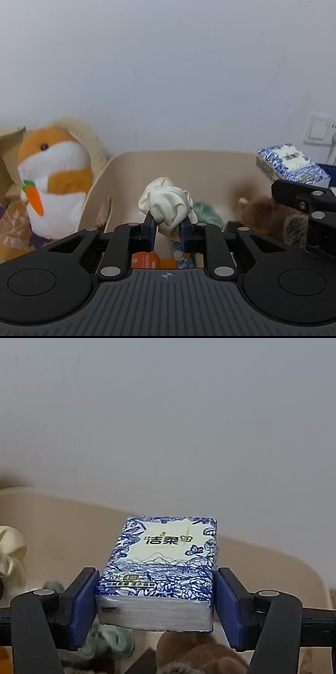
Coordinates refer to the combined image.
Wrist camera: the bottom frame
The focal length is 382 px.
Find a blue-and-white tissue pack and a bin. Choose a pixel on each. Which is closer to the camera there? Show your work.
Blue-and-white tissue pack: at (163, 570), depth ≈ 13.7 cm
Bin: at (272, 559), depth ≈ 29.2 cm
Depths: 13.7 < 29.2
Answer: blue-and-white tissue pack
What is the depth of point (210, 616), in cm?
12.6
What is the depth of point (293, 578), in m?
0.285
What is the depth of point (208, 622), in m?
0.127
